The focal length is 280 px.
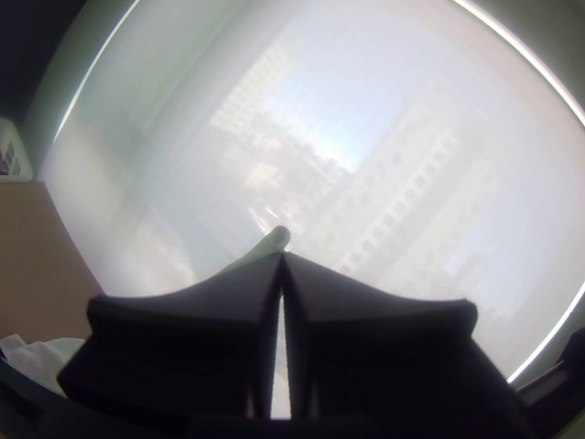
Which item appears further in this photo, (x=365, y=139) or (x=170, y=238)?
(x=170, y=238)

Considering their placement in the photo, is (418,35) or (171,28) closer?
(418,35)

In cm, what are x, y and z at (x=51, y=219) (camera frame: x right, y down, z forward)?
(-69.7, 2.5, 58.8)

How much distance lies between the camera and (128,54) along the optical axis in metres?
0.766

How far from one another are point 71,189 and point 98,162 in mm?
225

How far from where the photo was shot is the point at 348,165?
63.4cm

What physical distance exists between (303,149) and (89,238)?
0.865 metres

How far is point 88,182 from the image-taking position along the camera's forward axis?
33.43 inches

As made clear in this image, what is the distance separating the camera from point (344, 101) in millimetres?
620

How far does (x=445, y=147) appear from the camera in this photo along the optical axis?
1.876 feet

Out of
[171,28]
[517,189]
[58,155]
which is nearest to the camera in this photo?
[517,189]

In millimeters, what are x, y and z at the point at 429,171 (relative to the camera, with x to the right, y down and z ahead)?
(319, -105, 588)

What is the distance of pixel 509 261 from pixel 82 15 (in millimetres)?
2056

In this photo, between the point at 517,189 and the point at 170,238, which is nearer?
the point at 517,189

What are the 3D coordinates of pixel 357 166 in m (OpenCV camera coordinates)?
(0.150, -0.121, 0.629)

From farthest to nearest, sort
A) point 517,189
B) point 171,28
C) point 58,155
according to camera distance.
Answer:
point 58,155, point 171,28, point 517,189

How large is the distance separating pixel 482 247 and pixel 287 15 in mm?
803

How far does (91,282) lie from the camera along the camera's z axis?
1.890 ft

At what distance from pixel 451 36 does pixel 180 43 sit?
2.667ft

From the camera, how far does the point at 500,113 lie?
20.50 inches

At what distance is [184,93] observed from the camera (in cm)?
72.2

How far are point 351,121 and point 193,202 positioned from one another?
47.0 cm

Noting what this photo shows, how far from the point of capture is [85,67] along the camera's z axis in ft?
2.733
